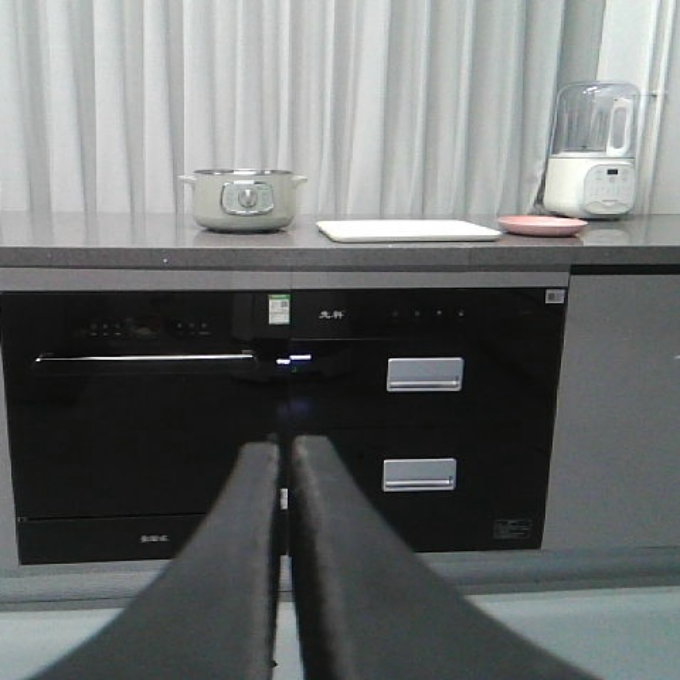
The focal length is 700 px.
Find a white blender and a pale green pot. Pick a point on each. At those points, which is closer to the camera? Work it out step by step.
White blender: pixel (590, 149), depth ~ 189.1 cm
Pale green pot: pixel (242, 199), depth ~ 152.3 cm
Comparison: 152.3 < 189.1
Closer to the camera: pale green pot
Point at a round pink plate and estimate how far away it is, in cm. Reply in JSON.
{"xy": [540, 225], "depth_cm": 153.5}
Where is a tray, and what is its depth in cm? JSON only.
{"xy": [410, 231], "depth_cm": 160.1}
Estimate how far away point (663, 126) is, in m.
2.000
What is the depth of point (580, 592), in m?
1.626
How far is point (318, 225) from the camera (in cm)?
162.7
